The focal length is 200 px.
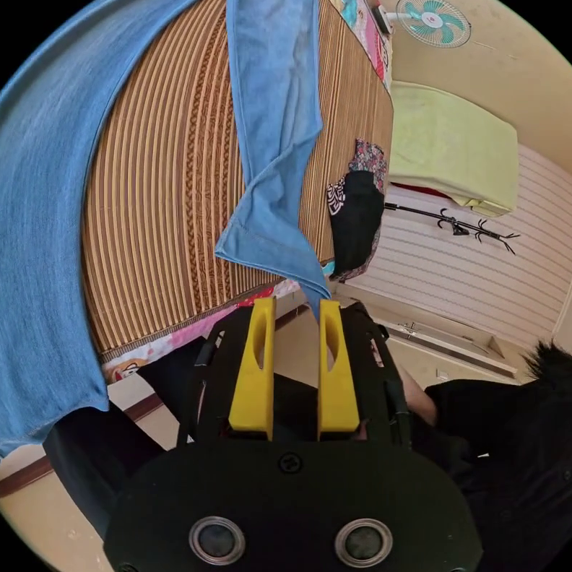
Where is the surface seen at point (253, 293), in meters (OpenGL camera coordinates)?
(-0.065, -0.015, -0.400)

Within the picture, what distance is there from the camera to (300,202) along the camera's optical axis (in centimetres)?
46.8

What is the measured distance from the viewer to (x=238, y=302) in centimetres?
37.3

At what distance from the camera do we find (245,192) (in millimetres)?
303

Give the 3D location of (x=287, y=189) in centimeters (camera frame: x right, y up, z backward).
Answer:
(0.0, 19.3, -38.4)

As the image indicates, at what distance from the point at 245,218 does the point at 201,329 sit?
0.638 feet

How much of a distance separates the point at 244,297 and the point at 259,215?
0.15 meters

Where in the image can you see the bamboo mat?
[167, 167]

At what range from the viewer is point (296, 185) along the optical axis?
40.6 centimetres

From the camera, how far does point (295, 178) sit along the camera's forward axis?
0.40 metres

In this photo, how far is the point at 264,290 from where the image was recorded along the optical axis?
43.0 centimetres

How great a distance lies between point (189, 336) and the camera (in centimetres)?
30.6

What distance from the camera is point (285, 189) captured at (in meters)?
0.38

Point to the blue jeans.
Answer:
(271,131)
